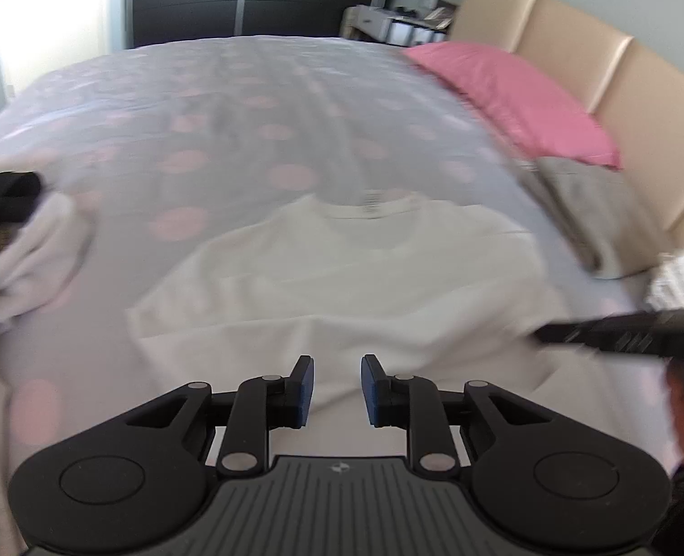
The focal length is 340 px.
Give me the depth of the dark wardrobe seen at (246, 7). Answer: It's 158.5 centimetres away.
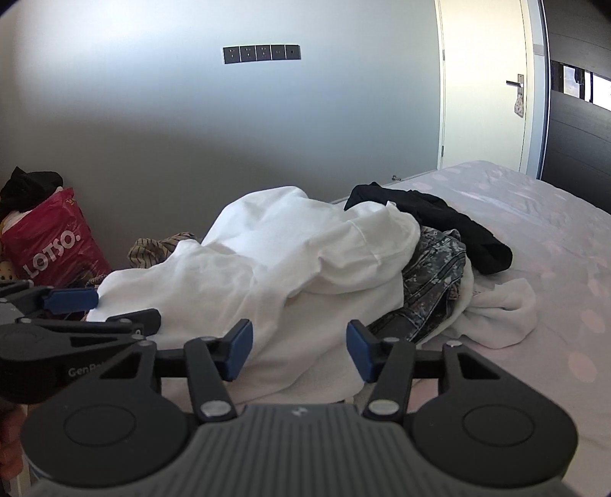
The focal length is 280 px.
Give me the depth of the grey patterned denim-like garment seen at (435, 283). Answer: It's 30.7 centimetres away.
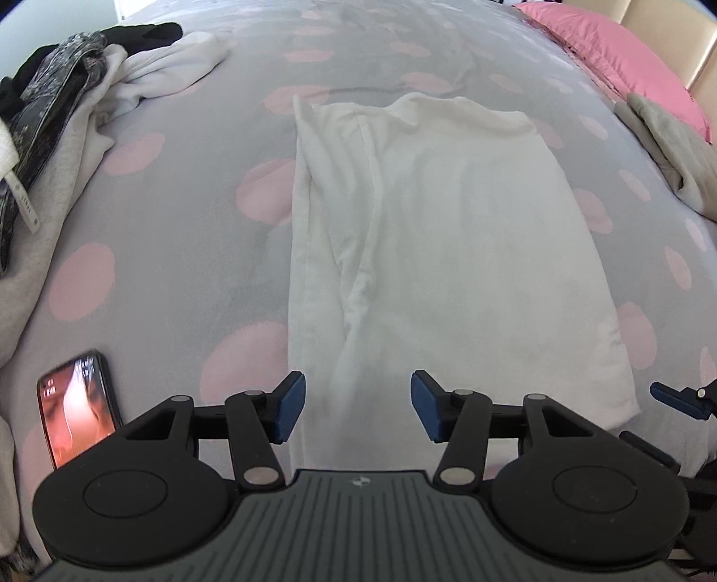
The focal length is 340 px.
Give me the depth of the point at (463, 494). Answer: It's 5.5 centimetres away.
